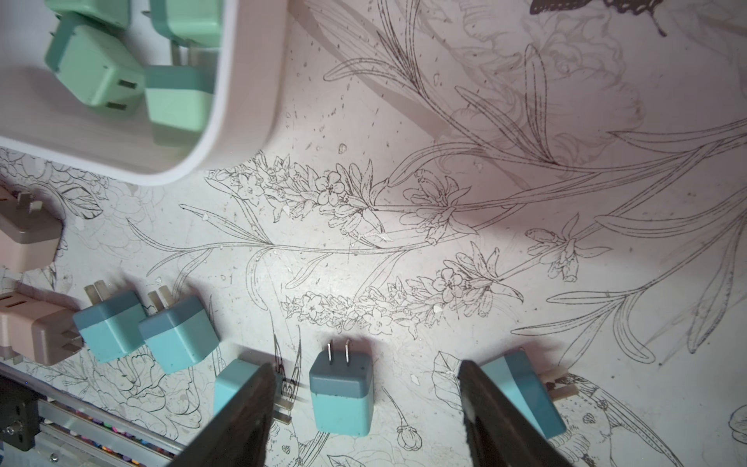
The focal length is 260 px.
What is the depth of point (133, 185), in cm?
21.3
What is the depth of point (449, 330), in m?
0.183
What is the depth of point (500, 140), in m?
0.157
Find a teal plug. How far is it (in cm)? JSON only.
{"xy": [341, 375], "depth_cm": 17.8}
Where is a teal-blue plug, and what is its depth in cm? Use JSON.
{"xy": [180, 337], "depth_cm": 19.6}
